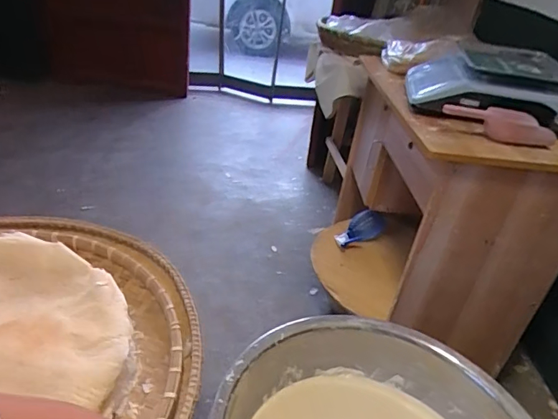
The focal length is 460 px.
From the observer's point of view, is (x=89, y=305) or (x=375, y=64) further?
(x=375, y=64)

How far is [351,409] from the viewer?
90.2cm

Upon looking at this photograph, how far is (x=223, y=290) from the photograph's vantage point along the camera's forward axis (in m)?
1.562

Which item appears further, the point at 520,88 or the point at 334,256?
the point at 334,256

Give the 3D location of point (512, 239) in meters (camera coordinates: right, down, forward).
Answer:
(0.498, 0.064, 1.028)

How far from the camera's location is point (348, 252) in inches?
57.26

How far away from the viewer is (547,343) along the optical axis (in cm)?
137.6

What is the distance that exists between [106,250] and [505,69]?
3.209 feet

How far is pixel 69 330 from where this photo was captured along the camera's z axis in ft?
2.576

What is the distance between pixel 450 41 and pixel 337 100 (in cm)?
43.8

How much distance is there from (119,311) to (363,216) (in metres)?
0.900

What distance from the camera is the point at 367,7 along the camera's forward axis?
207.2 cm

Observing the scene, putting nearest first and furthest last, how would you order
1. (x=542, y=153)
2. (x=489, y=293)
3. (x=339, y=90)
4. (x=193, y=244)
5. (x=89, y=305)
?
(x=89, y=305)
(x=542, y=153)
(x=489, y=293)
(x=339, y=90)
(x=193, y=244)

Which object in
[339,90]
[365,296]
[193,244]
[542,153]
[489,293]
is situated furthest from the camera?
[193,244]

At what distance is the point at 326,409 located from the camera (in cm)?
89.7

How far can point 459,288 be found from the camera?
3.639 ft

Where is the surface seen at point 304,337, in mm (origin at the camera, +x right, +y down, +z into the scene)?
(51, 257, 929)

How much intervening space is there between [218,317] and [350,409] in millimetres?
672

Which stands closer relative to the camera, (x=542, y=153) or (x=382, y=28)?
(x=542, y=153)

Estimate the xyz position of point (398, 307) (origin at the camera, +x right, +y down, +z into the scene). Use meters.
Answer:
(0.287, 0.236, 1.138)

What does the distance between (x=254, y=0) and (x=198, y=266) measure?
55.62 inches

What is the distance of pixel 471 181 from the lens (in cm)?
94.3

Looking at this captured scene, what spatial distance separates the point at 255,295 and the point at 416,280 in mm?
615
